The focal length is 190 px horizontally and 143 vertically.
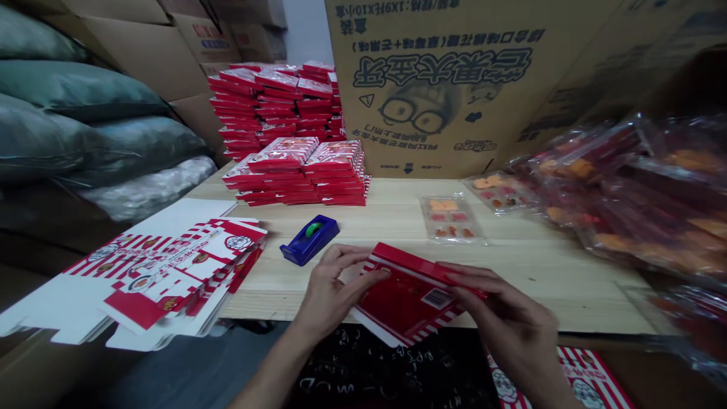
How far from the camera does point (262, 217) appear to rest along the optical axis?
1.979ft

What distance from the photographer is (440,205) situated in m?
0.588

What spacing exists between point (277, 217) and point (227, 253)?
0.685 ft

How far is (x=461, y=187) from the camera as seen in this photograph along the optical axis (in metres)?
0.670

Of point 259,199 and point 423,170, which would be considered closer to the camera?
point 259,199

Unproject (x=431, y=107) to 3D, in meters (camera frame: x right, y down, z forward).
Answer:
(0.175, -0.330, 0.493)

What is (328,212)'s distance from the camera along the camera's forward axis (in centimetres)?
60.9

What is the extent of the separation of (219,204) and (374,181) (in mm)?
562

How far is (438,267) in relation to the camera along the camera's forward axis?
21.6 centimetres

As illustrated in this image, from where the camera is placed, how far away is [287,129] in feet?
2.521

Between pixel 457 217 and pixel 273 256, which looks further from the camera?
pixel 457 217

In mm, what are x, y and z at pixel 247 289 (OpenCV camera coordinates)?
(-252, 244, 415)

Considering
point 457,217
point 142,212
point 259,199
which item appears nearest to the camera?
point 457,217

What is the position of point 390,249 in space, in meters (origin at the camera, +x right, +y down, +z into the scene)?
(0.032, 0.073, 0.234)

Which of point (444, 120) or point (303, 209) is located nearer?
point (444, 120)

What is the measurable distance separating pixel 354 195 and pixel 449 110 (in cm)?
38.6

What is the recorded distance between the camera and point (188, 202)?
0.686 m

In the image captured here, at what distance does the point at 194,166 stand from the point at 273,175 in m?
0.768

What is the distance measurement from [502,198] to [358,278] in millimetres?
586

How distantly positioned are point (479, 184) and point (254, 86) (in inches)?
34.47

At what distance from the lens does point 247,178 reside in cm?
55.2

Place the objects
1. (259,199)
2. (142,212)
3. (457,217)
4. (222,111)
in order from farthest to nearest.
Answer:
(142,212) > (222,111) > (259,199) > (457,217)

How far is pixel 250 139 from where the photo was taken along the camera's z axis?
0.762m
